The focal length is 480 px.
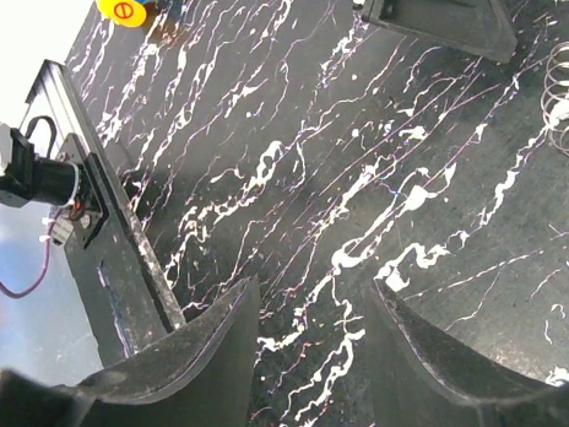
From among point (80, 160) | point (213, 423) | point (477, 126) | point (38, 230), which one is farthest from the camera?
point (38, 230)

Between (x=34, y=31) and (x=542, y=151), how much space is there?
2.772 feet

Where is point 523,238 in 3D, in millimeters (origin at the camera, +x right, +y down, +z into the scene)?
(145, 15, 282)

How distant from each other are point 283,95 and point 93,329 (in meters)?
0.39

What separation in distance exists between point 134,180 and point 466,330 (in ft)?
1.49

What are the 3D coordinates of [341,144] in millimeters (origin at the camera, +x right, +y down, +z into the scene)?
(47, -56, 393)

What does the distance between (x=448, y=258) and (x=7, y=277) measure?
2.653 ft

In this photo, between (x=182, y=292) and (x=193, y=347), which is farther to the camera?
(x=182, y=292)

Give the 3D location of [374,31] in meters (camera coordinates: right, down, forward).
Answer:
(0.074, -0.148, 0.390)

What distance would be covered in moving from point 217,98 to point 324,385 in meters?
0.32

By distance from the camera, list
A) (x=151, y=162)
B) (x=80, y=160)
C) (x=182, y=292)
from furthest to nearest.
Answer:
(x=80, y=160) → (x=151, y=162) → (x=182, y=292)

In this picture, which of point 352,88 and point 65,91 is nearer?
point 352,88

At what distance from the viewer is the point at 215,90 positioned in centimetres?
52.6

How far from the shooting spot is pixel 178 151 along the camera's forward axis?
55.5cm

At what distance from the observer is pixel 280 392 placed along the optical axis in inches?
15.45

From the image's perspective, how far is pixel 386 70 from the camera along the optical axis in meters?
0.37

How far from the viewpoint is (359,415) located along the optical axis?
0.34 meters

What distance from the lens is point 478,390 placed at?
0.07m

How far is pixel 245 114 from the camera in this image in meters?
0.48

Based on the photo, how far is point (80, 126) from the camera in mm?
749

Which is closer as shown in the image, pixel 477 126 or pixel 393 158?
pixel 477 126

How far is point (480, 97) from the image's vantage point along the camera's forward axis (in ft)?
1.04

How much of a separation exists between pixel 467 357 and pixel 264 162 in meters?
0.38
